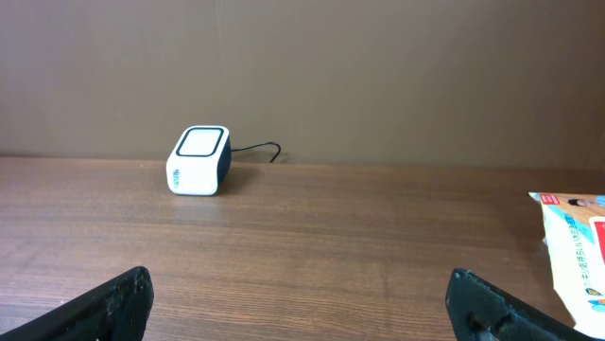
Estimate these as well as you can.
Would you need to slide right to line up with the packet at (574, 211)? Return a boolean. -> true
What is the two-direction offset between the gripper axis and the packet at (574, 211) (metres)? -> It's 0.326 metres right and 0.125 metres down.
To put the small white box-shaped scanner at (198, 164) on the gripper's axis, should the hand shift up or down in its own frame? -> Move the gripper down.
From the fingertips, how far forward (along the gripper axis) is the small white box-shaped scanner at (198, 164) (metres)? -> 0.388 metres ahead.
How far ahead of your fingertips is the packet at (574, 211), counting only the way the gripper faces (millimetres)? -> That'd be 239 millimetres.
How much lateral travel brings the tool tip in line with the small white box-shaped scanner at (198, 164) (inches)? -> That's 6.6 inches left.
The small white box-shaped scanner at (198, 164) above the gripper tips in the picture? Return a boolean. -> True.
